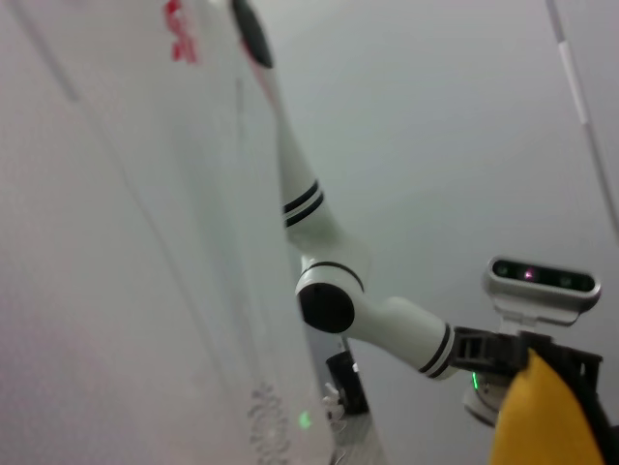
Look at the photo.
> what is distance between point column 486, row 192 and point column 600, row 144
In cm, please.
about 14.9 cm
> What's the depth to point column 432, row 415? In cm, please.
about 88.9 cm
> How far back from the lens is point column 600, row 144? In cm, please.
about 74.6 cm
> Measure how far point column 367, row 203 and point column 461, row 63 are from each other. In cm, please.
about 22.9 cm
> What distance is there between point column 587, row 232 and point column 431, row 94? In cm, please.
about 27.4 cm
